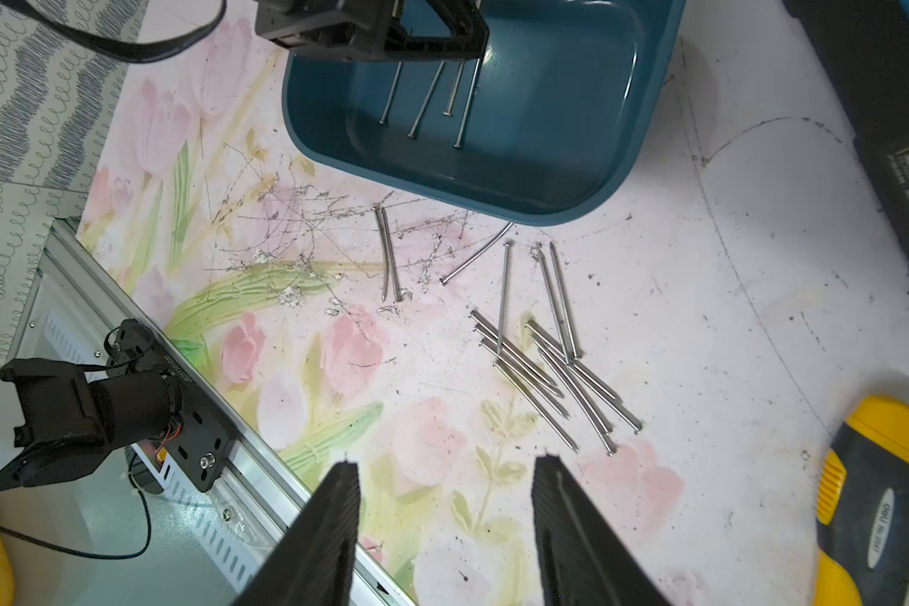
[request] Which way, and how far, should the hand shift sideways to be centered on the yellow-and-black utility knife at (876, 510)?
a: left by 20.7 centimeters b: right by 20.7 centimeters
[reply] b
[request] Need to align with the teal storage box at (660, 60): what's my horizontal and vertical correction?
a: left by 10.5 centimeters, up by 8.0 centimeters b: left by 10.5 centimeters, down by 8.0 centimeters c: right by 10.5 centimeters, down by 8.0 centimeters d: right by 10.5 centimeters, up by 8.0 centimeters
[reply] d
[request] Please report the distance between the lens and the teal storage box at (660, 60).
a: 19.4 centimeters b: 27.5 centimeters
[reply] a
[request] In camera terms, does the TCP go up or down to point at the yellow-and-black utility knife at (876, 510)?
a: down b: up
[reply] a
